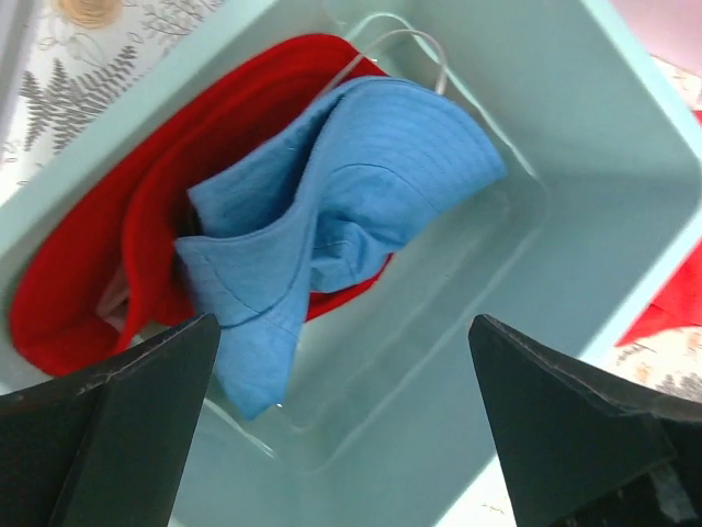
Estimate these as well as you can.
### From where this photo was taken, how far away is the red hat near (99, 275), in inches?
7.0 inches

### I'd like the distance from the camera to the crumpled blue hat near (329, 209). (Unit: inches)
9.2 inches

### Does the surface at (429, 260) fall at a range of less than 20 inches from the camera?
yes

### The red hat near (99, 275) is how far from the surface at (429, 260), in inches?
8.8 inches

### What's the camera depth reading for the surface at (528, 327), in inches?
9.0 inches

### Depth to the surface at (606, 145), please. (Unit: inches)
8.9 inches

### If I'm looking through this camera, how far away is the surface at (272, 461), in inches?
11.1 inches

